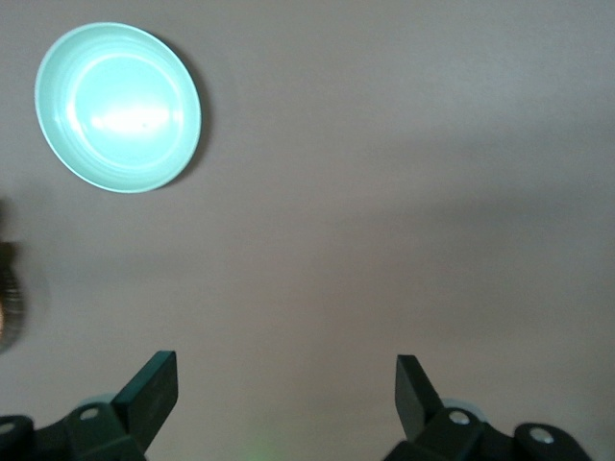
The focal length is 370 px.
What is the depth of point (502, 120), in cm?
49.3
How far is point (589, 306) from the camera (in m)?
0.571
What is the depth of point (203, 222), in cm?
51.9
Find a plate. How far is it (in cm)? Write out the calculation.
Location: (118, 106)
Opposite edges: (63, 162), (172, 52)
Apparent size = sqrt((172 - 63)^2 + (162 - 52)^2) = 155 px
Physical size ≈ 19.8 cm
Distance from the camera = focal length * physical size / apparent size = 370 * 19.8 / 155 = 47.3 cm
